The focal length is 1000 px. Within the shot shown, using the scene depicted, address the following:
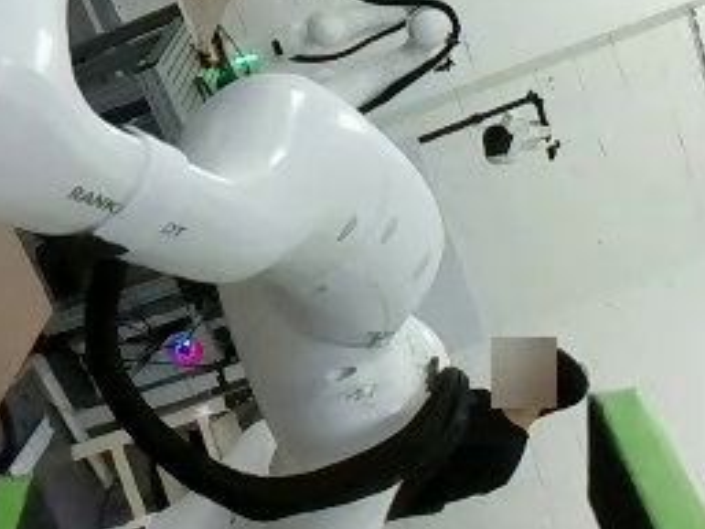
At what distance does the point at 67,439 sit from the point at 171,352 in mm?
413

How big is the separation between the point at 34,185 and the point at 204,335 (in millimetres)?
2620

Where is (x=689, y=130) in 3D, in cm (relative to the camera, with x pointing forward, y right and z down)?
(438.0, 155.5, -59.3)

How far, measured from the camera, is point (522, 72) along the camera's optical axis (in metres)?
4.253

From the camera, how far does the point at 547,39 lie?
4184 millimetres

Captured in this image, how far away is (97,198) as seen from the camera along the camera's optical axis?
37.3 centimetres

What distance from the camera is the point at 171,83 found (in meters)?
2.380

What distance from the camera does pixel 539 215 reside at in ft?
15.016

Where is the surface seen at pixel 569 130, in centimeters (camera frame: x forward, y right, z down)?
(437.7, 97.6, -59.1)

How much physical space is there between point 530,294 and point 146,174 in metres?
4.502

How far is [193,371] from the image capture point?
2962 mm

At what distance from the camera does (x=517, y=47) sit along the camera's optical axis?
4.204 m

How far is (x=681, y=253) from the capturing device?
4703mm

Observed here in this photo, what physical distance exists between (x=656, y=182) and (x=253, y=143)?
4.304 meters

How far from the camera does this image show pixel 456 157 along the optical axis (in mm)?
4419

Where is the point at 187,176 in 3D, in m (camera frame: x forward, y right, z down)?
(0.416, -0.069, -0.037)
